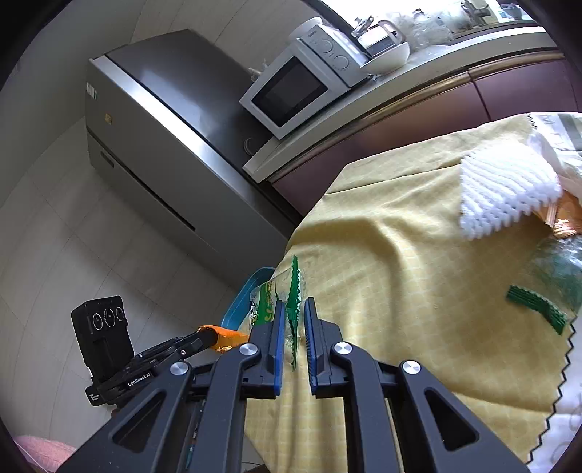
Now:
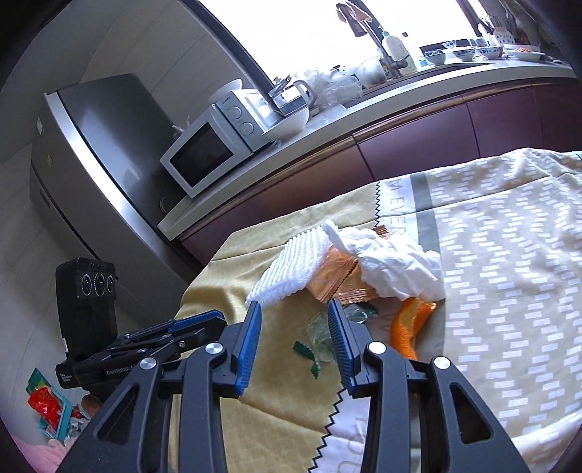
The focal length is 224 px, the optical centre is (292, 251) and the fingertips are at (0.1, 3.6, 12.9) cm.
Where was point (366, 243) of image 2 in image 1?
[579, 164]
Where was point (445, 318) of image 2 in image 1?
out of view
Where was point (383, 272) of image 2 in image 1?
out of view
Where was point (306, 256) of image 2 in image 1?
[529, 170]
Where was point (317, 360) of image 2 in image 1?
[557, 308]
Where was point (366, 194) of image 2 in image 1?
[521, 124]
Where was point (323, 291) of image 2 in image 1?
[548, 217]
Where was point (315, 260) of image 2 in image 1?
[551, 173]
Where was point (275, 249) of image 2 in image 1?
[427, 174]
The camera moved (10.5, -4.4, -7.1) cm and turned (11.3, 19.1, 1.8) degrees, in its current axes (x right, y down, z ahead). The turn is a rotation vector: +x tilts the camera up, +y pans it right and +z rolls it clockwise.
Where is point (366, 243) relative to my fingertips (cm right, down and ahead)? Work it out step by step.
In image 1: (579, 164)
Lens distortion: too large to triangulate
Depth ~ 17.4 cm
Right of the camera ~ 6.0 cm
Down from the camera ~ -0.7 cm
From the fingertips = (right, down, depth) - fingertips = (6.0, -0.7, 17.4) - (0.1, 3.6, 12.9) = (5.9, -4.3, 4.5) cm
Between the fingers? no
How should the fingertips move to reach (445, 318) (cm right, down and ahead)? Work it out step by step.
In image 1: out of view, so can't triangulate
Depth ~ 13.7 cm
Right of the camera ~ 11.7 cm
Down from the camera ~ 5.1 cm
From the fingertips = (right, down, depth) - fingertips = (11.7, 5.1, 13.7) - (0.1, 3.6, 12.9) = (11.6, 1.5, 0.8) cm
Between the fingers? no
